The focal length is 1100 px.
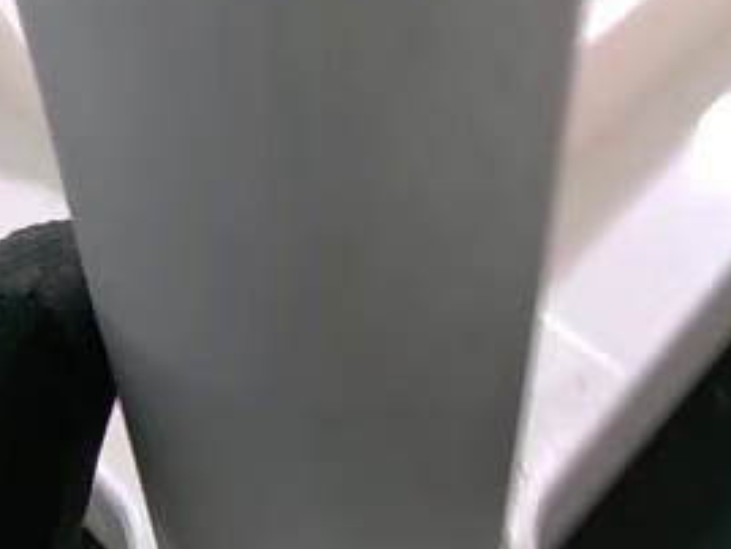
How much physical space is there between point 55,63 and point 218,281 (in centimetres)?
1.7

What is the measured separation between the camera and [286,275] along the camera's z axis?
67 mm

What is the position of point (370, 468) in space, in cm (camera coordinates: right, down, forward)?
(0.0, 1.4, 8.1)

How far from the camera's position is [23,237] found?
0.282ft

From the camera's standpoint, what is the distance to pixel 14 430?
74mm

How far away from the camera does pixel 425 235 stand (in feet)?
0.220

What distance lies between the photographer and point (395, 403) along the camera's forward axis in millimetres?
77

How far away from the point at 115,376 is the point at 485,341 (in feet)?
0.095

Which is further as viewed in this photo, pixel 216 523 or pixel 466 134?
pixel 216 523

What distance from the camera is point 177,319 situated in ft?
0.239

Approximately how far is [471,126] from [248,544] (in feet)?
0.135

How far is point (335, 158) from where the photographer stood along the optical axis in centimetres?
6.2

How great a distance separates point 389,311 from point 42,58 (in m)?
0.027

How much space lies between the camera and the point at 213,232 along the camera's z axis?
0.066m

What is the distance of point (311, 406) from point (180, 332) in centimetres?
1.0

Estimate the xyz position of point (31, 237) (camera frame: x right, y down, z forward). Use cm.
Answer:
(-2.6, -0.3, 8.6)

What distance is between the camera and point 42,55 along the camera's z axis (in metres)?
0.066

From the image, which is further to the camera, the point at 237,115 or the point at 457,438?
the point at 457,438

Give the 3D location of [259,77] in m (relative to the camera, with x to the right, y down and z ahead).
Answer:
(-0.006, -0.011, 0.058)
